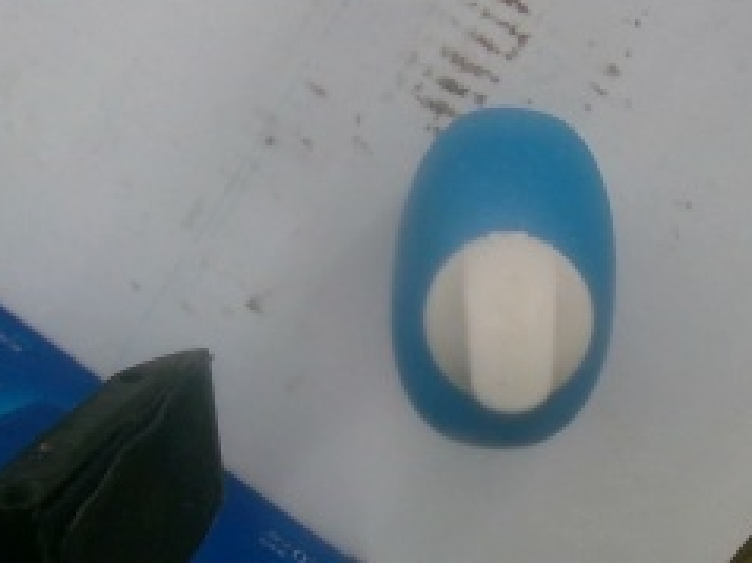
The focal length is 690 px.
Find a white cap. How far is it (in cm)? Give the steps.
Pixel: (507, 302)
Edges: (448, 259), (567, 377)
Span in pixels = sqrt((567 - 448)^2 + (377 - 259)^2) = 168 px
True span: about 3.2 cm
Depth = focal length * true span / span in pixels = 690 * 3.2 / 168 = 13.1 cm
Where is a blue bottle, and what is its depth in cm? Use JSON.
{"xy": [507, 245], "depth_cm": 13.2}
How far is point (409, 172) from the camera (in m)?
0.314
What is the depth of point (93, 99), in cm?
31.6
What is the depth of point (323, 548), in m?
0.328
